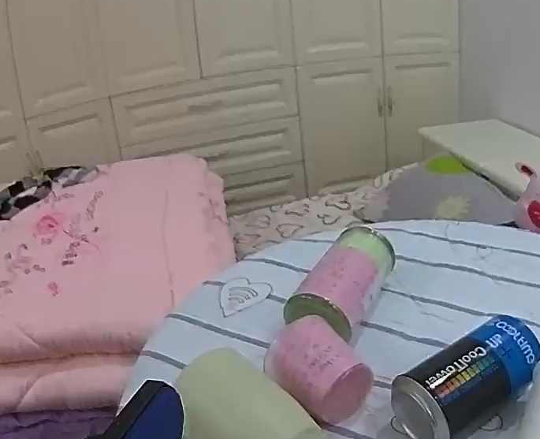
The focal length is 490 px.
I want to know how far the spot at (319, 399) is from the camera.
[A] 54cm
[B] 33cm
[C] 86cm
[D] 21cm
B

Does the spot at (48, 55) fall at a range of less than 73cm from the camera?
[A] No
[B] Yes
A

Of the spot at (392, 161) and the spot at (338, 387), which sits deeper in the scene?
[A] the spot at (338, 387)
[B] the spot at (392, 161)
B

Depth reading at the spot at (419, 133)?
[A] 93cm
[B] 180cm
[C] 673cm
[D] 348cm
B

